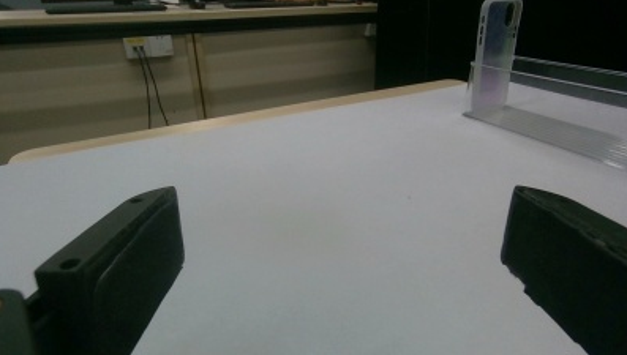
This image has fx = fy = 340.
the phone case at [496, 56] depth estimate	46.2 centimetres
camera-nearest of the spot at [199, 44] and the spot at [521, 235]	The spot at [521, 235]
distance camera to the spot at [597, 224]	7.1 centimetres
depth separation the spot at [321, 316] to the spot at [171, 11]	106.7 centimetres
